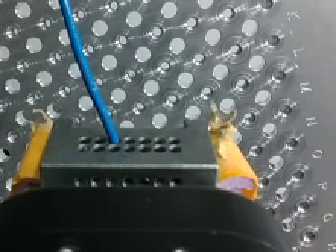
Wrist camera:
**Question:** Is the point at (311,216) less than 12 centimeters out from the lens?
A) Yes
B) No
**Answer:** B

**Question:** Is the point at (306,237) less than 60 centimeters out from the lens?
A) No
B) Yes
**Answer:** B

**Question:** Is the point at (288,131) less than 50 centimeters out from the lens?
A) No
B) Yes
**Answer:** B

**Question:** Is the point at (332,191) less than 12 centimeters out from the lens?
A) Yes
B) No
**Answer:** B

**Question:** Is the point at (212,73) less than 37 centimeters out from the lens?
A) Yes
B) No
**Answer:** A

